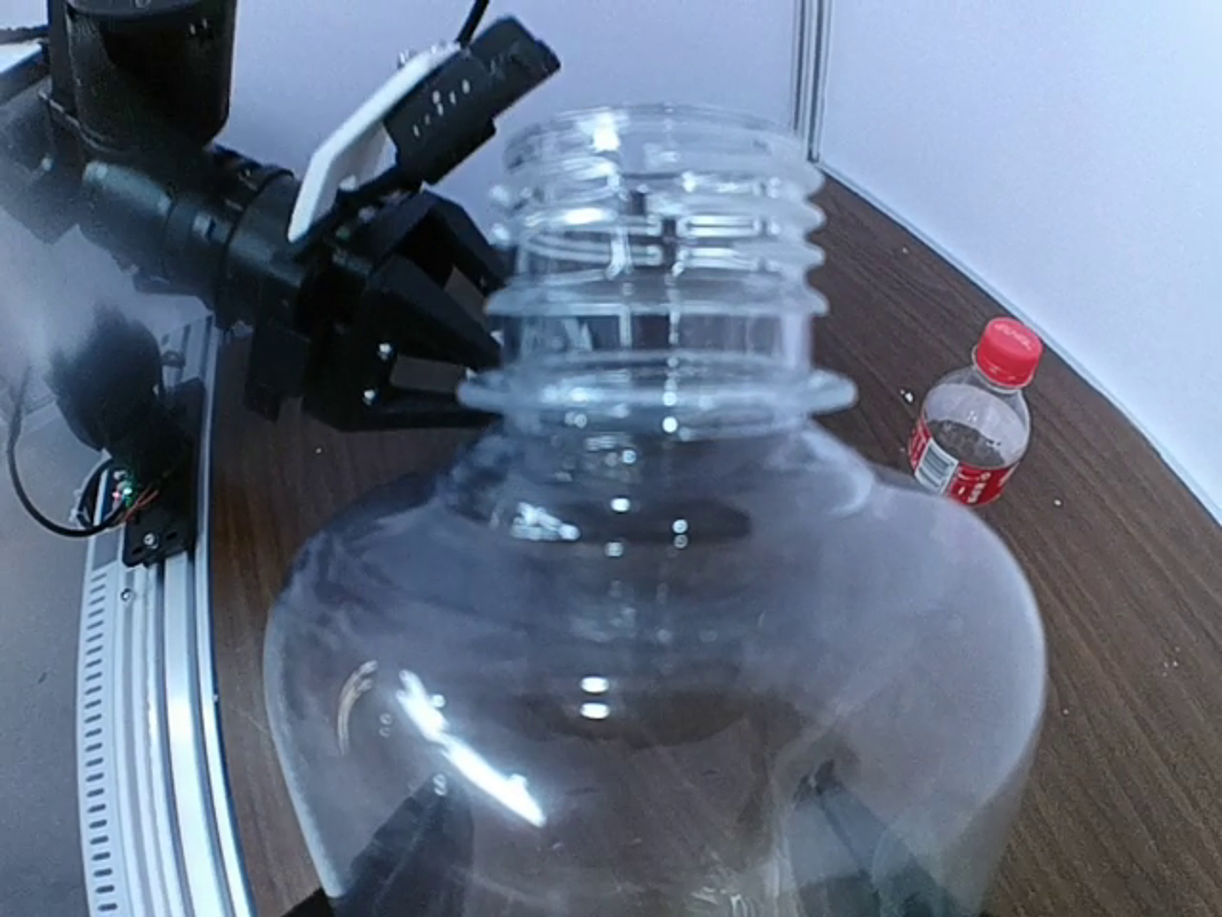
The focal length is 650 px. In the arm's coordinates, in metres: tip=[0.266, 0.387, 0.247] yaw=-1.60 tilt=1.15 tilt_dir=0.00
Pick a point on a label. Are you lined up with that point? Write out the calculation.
Label: at (940, 472)
Where the gripper would land if lowered vertically: (658, 890)
Gap right in the image ≈ 0.155 m
Gap up in the image ≈ 0.178 m
Image right, in the arm's axes = (cos(yaw), sin(yaw)) = (cos(-1.60), sin(-1.60)) = (-0.029, -1.000)
Image up, in the arm's axes = (-sin(yaw), cos(yaw)) = (1.000, -0.029)
Move = gap right × image right + gap up × image up = 0.155 × (-0.029, -1.000) + 0.178 × (1.000, -0.029) = (0.174, -0.160) m
New position = tip + move = (0.266, 0.387) + (0.174, -0.160) = (0.440, 0.227) m
Length of the move = √(0.174² + (-0.160)²) = 0.236 m
Lined up (within 0.02 m)? 0.236 ≥ 0.02, so no
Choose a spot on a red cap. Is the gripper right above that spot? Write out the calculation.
Red cap: at (1007, 352)
Where the gripper would land if lowered vertically: (658, 890)
Gap right in the image ≈ 0.171 m
Gap up in the image ≈ 0.184 m
Image right, in the arm's axes = (cos(yaw), sin(yaw)) = (cos(-1.60), sin(-1.60)) = (-0.029, -1.000)
Image up, in the arm's axes = (-sin(yaw), cos(yaw)) = (1.000, -0.029)
Move = gap right × image right + gap up × image up = 0.171 × (-0.029, -1.000) + 0.184 × (1.000, -0.029) = (0.179, -0.176) m
New position = tip + move = (0.266, 0.387) + (0.179, -0.176) = (0.445, 0.211) m
Length of the move = √(0.179² + (-0.176)²) = 0.251 m
Lined up (within 0.02 m)? 0.251 ≥ 0.02, so no
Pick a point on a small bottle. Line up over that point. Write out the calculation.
Small bottle: at (969, 440)
Where the gripper would land if lowered vertically: (658, 890)
Gap right in the image ≈ 0.165 m
Gap up in the image ≈ 0.179 m
Image right, in the arm's axes = (cos(yaw), sin(yaw)) = (cos(-1.60), sin(-1.60)) = (-0.029, -1.000)
Image up, in the arm's axes = (-sin(yaw), cos(yaw)) = (1.000, -0.029)
Move = gap right × image right + gap up × image up = 0.165 × (-0.029, -1.000) + 0.179 × (1.000, -0.029) = (0.174, -0.170) m
New position = tip + move = (0.266, 0.387) + (0.174, -0.170) = (0.440, 0.217) m
Length of the move = √(0.174² + (-0.170)²) = 0.243 m
Lined up to begin with (within 0.02 m)? 0.243 ≥ 0.02, so no
